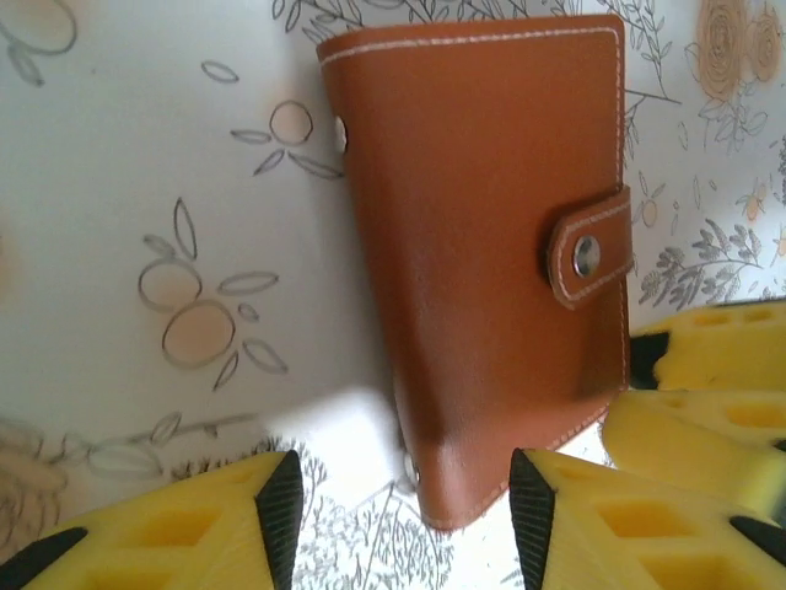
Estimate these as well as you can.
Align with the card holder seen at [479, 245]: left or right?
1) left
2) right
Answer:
2) right
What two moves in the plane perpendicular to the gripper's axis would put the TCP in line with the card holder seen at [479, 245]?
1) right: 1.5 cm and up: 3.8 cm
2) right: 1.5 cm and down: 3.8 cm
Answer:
1) right: 1.5 cm and up: 3.8 cm
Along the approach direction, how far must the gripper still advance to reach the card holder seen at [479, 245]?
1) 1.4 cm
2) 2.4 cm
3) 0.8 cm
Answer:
2) 2.4 cm
